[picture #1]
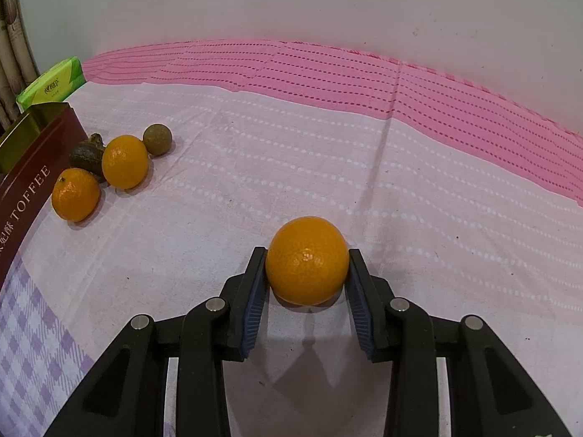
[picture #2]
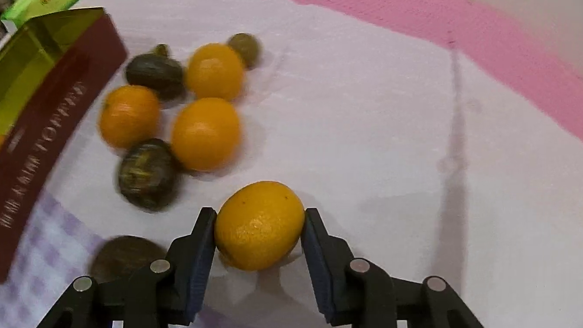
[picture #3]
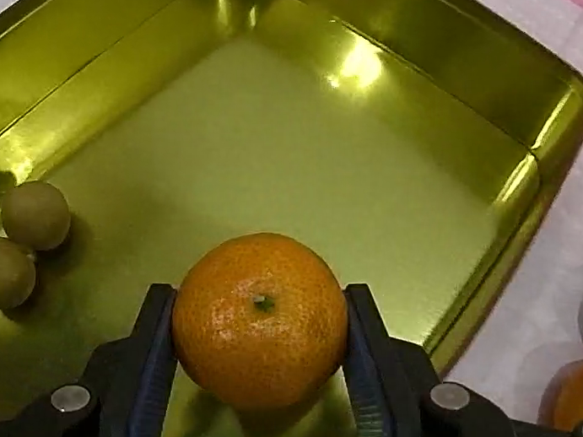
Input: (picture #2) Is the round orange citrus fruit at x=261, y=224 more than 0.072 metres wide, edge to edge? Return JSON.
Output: {"value": false}
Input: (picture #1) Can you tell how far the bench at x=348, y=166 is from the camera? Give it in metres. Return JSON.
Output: {"value_m": 0.169}
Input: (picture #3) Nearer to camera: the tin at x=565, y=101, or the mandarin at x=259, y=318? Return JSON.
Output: {"value": "mandarin"}
